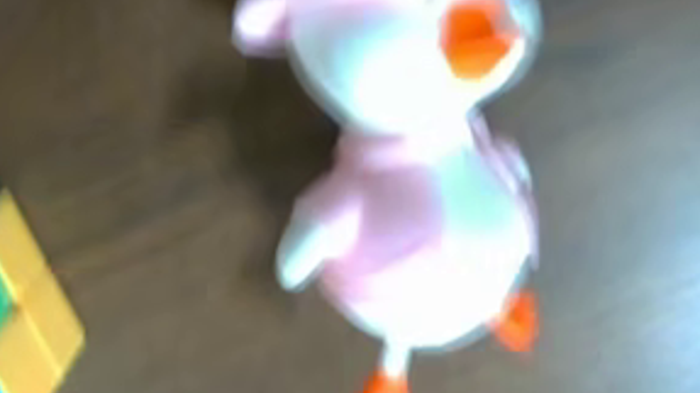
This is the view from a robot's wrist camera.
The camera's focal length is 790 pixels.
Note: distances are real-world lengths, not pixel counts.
- pixel (447, 93) / pixel (332, 235) distance: 4.0 centimeters
- pixel (447, 93) vs pixel (515, 350) closest: pixel (447, 93)
- distance from pixel (515, 350) to pixel (32, 72): 15.7 centimeters
- pixel (32, 72) depth from viewpoint: 21.0 centimeters
- more distant: pixel (71, 352) or pixel (332, 235): pixel (71, 352)
- pixel (67, 130) z-depth: 21.5 centimeters
- pixel (189, 338) depth from viewpoint: 23.5 centimeters
- straight-line distance pixel (189, 338) to pixel (67, 130): 6.9 centimeters
